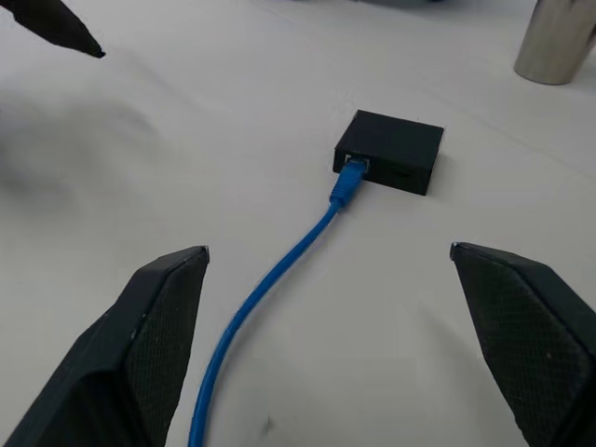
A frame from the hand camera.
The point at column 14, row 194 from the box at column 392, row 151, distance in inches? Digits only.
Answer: 8.6
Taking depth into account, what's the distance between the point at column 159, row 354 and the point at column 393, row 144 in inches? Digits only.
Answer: 7.2
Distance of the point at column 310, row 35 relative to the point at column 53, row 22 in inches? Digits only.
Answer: 9.0
